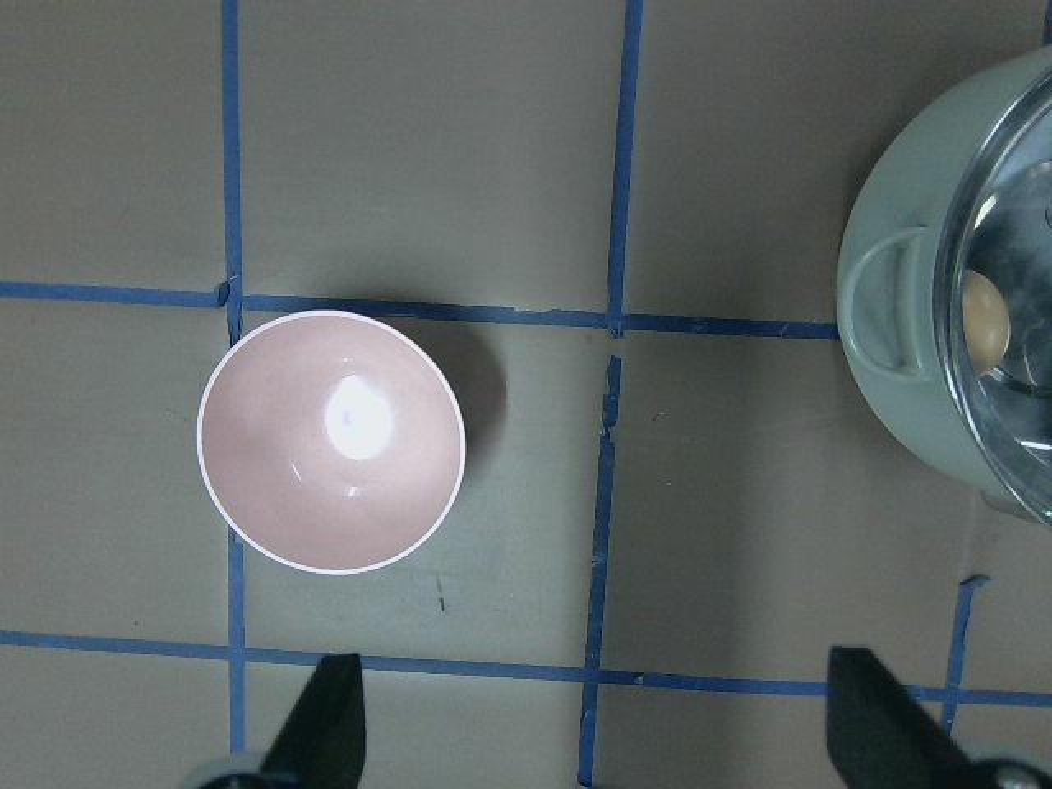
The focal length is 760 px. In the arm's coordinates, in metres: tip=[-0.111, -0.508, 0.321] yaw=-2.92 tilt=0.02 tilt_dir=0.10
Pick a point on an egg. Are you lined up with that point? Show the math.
Egg: at (988, 327)
Going straight down, the gripper lands at: (566, 430)
Gap right in the picture ≈ 0.216 m
Gap up in the picture ≈ 0.061 m
Picture right, in the arm's axes = (cos(yaw), sin(yaw)) = (cos(-2.92), sin(-2.92)) = (-0.976, -0.220)
Picture up, in the arm's axes = (-sin(yaw), cos(yaw)) = (0.220, -0.976)
Move = gap right × picture right + gap up × picture up = 0.216 × (-0.976, -0.220) + 0.061 × (0.220, -0.976) = (-0.197, -0.107) m
Target = tip + move = (-0.111, -0.508) + (-0.197, -0.107) = (-0.308, -0.615) m
Length of the move = √((-0.197)² + (-0.107)²) = 0.224 m
Lined up (within 0.02 m)? 0.224 ≥ 0.02, so no
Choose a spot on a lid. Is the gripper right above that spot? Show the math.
Lid: at (998, 221)
Going straight down, the gripper lands at: (566, 430)
Gap right in the picture ≈ 0.242 m
Gap up in the picture ≈ 0.120 m
Picture right, in the arm's axes = (cos(yaw), sin(yaw)) = (cos(-2.92), sin(-2.92)) = (-0.976, -0.220)
Picture up, in the arm's axes = (-sin(yaw), cos(yaw)) = (0.220, -0.976)
Move = gap right × picture right + gap up × picture up = 0.242 × (-0.976, -0.220) + 0.120 × (0.220, -0.976) = (-0.210, -0.170) m
Target = tip + move = (-0.111, -0.508) + (-0.210, -0.170) = (-0.321, -0.678) m
Length of the move = √((-0.210)² + (-0.170)²) = 0.270 m
Lined up (within 0.02 m)? 0.270 ≥ 0.02, so no
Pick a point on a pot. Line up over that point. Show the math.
Pot: at (950, 214)
Going straight down, the gripper lands at: (566, 430)
Gap right in the picture ≈ 0.168 m
Gap up in the picture ≈ 0.113 m
Picture right, in the arm's axes = (cos(yaw), sin(yaw)) = (cos(-2.92), sin(-2.92)) = (-0.976, -0.220)
Picture up, in the arm's axes = (-sin(yaw), cos(yaw)) = (0.220, -0.976)
Move = gap right × picture right + gap up × picture up = 0.168 × (-0.976, -0.220) + 0.113 × (0.220, -0.976) = (-0.139, -0.147) m
Target = tip + move = (-0.111, -0.508) + (-0.139, -0.147) = (-0.250, -0.655) m
Length of the move = √((-0.139)² + (-0.147)²) = 0.202 m
Lined up already (within 0.02 m)? 0.202 ≥ 0.02, so no
